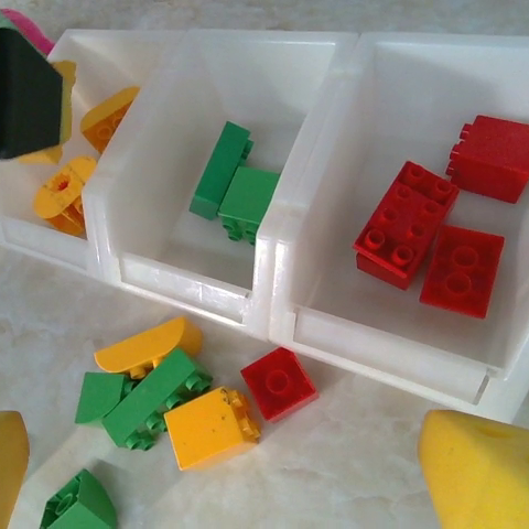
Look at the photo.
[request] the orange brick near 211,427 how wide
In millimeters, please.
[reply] 48
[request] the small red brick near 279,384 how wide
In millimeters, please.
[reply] 32
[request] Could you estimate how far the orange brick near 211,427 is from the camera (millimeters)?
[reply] 232
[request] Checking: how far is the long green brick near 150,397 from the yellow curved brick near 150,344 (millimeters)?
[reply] 32
